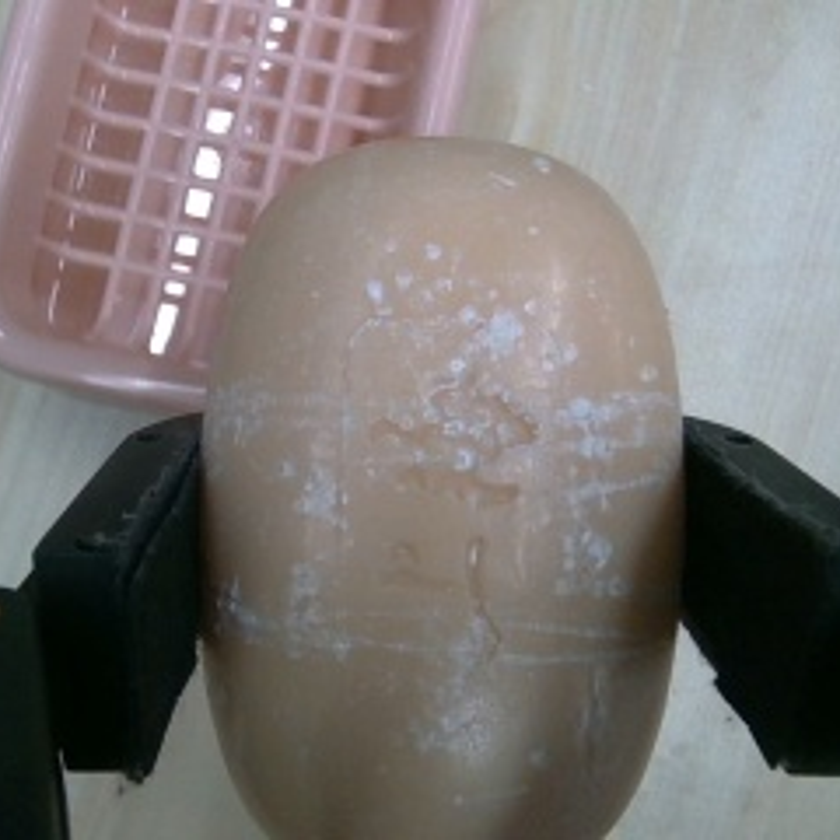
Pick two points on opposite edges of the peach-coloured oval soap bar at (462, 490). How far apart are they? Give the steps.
Actual span: about 5.2 cm
Endpoints: (204, 490), (680, 490)
Span in the image = 680 - 204 = 476 px
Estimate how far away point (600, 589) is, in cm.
7.7
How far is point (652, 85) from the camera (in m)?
0.17
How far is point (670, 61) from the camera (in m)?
0.17
